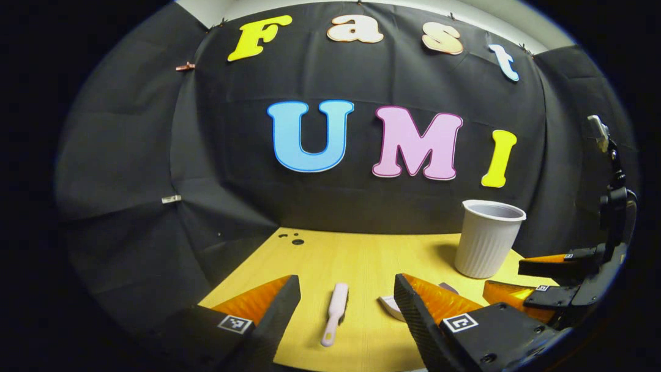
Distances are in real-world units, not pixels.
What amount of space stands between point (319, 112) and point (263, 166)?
306mm

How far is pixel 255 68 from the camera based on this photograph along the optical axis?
0.597 meters

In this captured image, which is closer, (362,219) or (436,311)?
(436,311)

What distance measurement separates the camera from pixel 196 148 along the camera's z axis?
688 mm

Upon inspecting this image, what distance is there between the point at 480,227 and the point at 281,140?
71.3cm

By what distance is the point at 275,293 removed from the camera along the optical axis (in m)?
0.114

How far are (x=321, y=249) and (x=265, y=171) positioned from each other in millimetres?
392

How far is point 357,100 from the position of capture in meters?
0.607

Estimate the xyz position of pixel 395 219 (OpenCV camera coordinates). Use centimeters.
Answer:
(25.5, 15.2, 72.8)

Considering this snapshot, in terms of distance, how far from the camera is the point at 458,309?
7.6cm

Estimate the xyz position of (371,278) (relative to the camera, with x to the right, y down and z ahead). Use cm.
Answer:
(11.3, 29.6, 48.6)

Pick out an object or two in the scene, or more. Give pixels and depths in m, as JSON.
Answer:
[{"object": "yellow desktop", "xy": [342, 259], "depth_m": 0.593}, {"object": "small pink broom", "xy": [336, 311], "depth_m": 0.316}, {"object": "dustpan", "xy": [390, 305], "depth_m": 0.337}]

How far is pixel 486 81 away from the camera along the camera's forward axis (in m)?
0.493

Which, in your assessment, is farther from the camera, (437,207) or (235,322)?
(437,207)

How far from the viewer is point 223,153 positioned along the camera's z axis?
71.6cm

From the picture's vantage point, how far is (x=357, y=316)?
1.111 ft

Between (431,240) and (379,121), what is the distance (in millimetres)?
573
